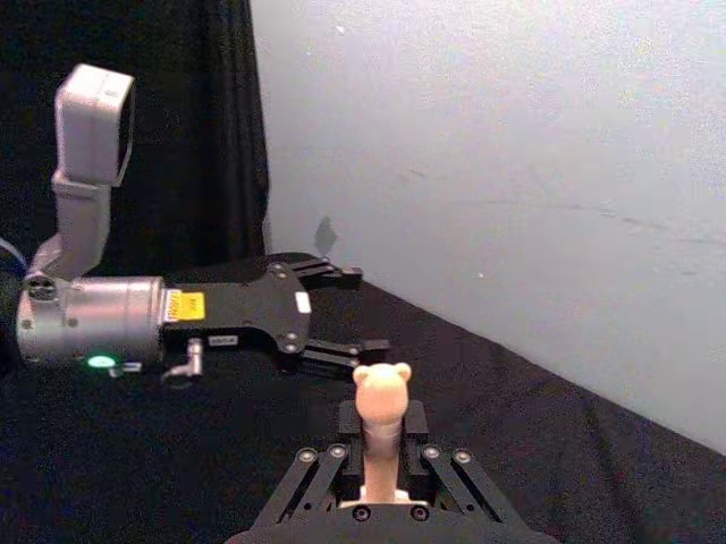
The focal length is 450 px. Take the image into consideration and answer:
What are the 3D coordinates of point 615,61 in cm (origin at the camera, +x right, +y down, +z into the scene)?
(21.9, -18.1, 37.9)

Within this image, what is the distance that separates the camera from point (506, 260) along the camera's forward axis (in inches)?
20.01

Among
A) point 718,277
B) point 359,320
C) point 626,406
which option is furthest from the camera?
point 359,320

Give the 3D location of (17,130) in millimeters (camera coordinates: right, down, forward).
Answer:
(-556, -230, 719)

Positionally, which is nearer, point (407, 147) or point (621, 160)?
point (621, 160)

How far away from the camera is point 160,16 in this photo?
78.1 centimetres

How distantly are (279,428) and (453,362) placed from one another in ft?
0.679

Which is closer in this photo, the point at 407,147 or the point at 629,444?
the point at 629,444

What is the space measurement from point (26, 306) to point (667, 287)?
0.475 metres

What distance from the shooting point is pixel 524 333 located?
0.509m

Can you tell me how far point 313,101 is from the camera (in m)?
0.739

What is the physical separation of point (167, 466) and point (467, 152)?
43.7 centimetres

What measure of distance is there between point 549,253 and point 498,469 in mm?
228

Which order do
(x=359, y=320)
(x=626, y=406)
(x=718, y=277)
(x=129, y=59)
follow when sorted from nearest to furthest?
(x=718, y=277) < (x=626, y=406) < (x=359, y=320) < (x=129, y=59)

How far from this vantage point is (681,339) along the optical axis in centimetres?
38.3

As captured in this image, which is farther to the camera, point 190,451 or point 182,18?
point 182,18

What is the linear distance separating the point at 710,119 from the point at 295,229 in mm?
673

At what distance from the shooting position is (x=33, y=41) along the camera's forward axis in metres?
0.697

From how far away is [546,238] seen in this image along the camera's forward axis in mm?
465

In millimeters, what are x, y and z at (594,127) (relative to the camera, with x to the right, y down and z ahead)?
(214, -132, 403)

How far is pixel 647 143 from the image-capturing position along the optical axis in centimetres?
37.3

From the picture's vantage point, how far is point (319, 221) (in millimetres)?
803

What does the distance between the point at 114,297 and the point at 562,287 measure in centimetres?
40.6
